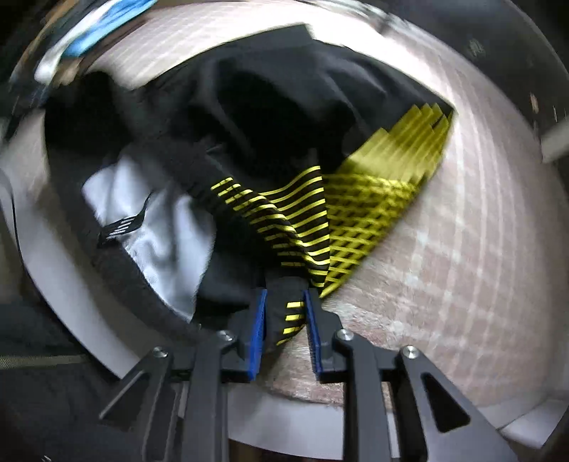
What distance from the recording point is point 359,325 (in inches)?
6.60

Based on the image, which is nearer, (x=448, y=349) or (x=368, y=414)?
(x=368, y=414)

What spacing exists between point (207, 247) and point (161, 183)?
0.080 m

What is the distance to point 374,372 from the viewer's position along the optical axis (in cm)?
5.7

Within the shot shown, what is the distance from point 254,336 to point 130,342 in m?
0.162

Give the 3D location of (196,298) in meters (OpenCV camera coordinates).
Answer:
(-0.069, 0.048, 0.157)

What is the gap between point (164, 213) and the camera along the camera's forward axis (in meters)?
0.172

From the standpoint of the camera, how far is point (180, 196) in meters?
0.174

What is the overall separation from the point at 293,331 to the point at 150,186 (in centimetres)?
17.8

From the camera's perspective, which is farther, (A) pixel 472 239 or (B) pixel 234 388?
(A) pixel 472 239

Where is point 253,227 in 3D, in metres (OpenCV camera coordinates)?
(-0.025, -0.007, 0.165)

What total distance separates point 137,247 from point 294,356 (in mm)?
164

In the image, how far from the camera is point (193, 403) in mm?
44

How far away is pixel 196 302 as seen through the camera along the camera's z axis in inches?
6.16

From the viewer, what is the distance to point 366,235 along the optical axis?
0.580 feet

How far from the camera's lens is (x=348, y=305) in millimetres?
171

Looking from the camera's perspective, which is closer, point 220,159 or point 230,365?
point 230,365
